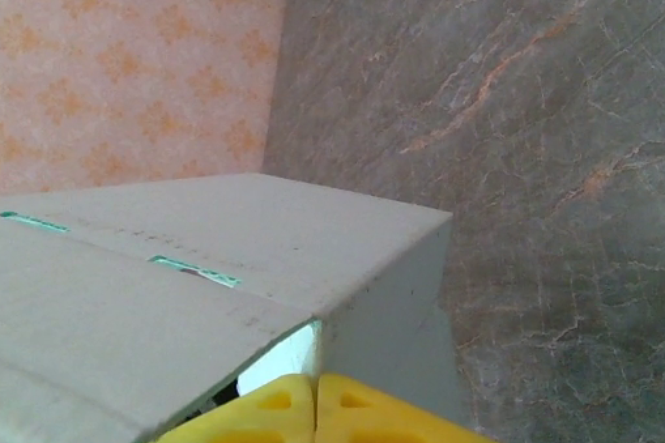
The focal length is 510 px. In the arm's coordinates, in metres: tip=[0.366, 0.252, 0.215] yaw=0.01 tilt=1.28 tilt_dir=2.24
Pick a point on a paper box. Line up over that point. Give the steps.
Paper box: at (67, 322)
Going straight down, the gripper lands: right of the picture
Offset right in the picture: about 0.006 m, after correcting for the viewing angle (in raw pixels, the point is left of the landing spot)
Offset up in the picture: about 0.010 m
Picture right, in the arm's axes = (cos(yaw), sin(yaw)) = (cos(0.01), sin(0.01)) = (1.000, 0.010)
Picture up, in the arm's axes = (-sin(yaw), cos(yaw)) = (-0.010, 1.000)
Move = offset right * picture right + offset up * picture up = 0.006 * (1.000, 0.010) + 0.010 * (-0.010, 1.000) = (0.006, 0.010) m
New position = tip + move = (0.366, 0.252) + (0.006, 0.010) = (0.372, 0.262) m
Distance to move = sqrt(0.006^2 + 0.010^2) = 0.012 m
Lined up already (within 0.02 m)? 0.012 < 0.02, so yes
